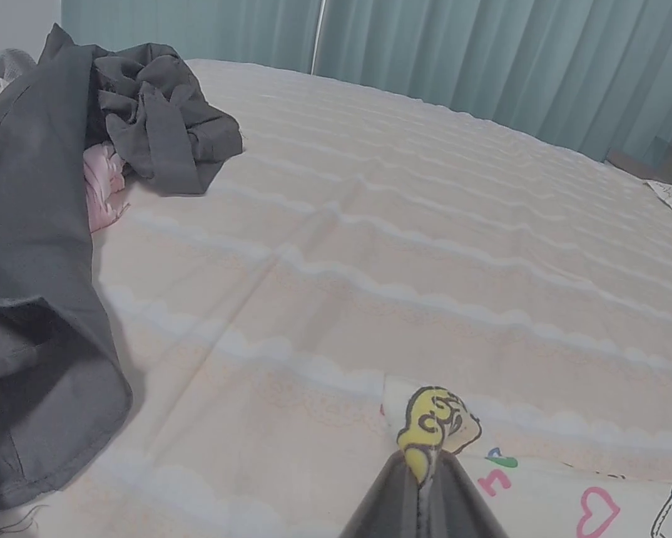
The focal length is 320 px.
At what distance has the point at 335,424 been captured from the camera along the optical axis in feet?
0.458

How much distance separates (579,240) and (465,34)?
1077 millimetres

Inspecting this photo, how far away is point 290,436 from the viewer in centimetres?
13.4

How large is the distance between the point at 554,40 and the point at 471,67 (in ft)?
1.124

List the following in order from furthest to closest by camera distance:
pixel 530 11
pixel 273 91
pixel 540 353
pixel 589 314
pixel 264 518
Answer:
pixel 530 11, pixel 273 91, pixel 589 314, pixel 540 353, pixel 264 518

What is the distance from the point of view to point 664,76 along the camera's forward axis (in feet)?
2.485

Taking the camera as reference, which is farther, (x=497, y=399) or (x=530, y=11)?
(x=530, y=11)

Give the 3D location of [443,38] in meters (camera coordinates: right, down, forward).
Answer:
(0.353, -0.866, 1.013)

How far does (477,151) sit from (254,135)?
0.387 m

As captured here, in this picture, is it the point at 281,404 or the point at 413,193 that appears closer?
the point at 281,404

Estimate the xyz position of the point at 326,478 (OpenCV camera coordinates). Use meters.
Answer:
(-0.008, 0.085, 0.120)

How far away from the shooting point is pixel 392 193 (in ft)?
1.102

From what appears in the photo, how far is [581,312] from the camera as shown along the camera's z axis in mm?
213

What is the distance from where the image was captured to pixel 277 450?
0.129 meters

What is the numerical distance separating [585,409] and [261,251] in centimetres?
23.9

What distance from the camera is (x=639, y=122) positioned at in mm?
916

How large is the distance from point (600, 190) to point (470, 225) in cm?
49.0

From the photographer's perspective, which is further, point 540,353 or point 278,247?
point 278,247

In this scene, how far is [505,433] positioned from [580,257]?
10.12 inches

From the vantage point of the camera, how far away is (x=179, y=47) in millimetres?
1298

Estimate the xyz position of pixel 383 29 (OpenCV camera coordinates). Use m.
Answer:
(0.131, -0.902, 1.061)

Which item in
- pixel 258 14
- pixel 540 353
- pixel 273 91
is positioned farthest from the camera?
pixel 258 14

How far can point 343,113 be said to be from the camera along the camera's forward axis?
595 mm
